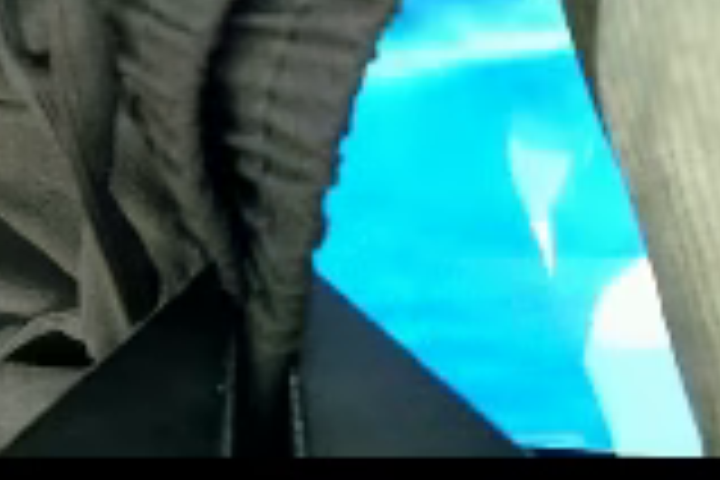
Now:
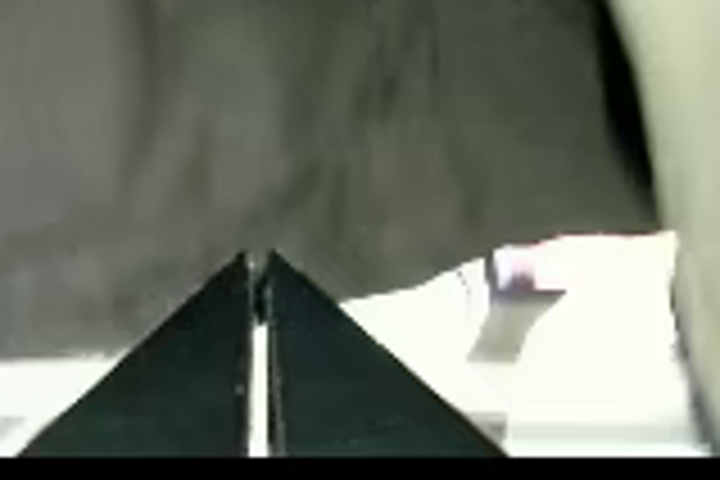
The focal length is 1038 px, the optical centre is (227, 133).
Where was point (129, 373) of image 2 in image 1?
on the gripper
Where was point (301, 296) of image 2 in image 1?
on the gripper
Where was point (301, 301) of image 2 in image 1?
on the gripper
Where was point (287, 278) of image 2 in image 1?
on the gripper
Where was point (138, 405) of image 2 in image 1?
on the gripper
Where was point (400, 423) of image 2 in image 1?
on the gripper
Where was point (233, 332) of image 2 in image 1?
on the gripper
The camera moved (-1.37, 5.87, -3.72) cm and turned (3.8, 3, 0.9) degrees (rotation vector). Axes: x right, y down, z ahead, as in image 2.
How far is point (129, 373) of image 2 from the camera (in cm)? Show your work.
Match in image 1: it moves with the camera, so can't triangulate
Depth ≈ 14.2 cm
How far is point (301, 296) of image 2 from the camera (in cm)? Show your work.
Match in image 1: it moves with the camera, so can't triangulate
Depth ≈ 17.1 cm
